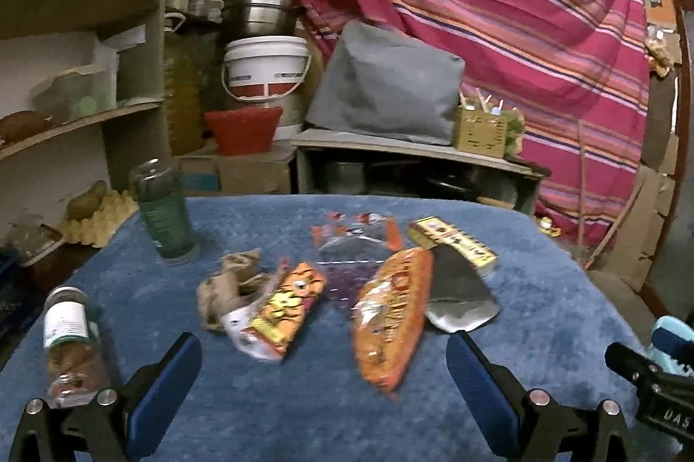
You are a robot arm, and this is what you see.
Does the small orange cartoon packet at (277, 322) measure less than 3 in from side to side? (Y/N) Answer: Y.
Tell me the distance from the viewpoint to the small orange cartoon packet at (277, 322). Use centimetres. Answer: Around 23.0 cm.
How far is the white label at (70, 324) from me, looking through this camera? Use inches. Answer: Around 6.9 in.
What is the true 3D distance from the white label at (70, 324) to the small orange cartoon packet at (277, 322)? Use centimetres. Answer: Around 18.0 cm.
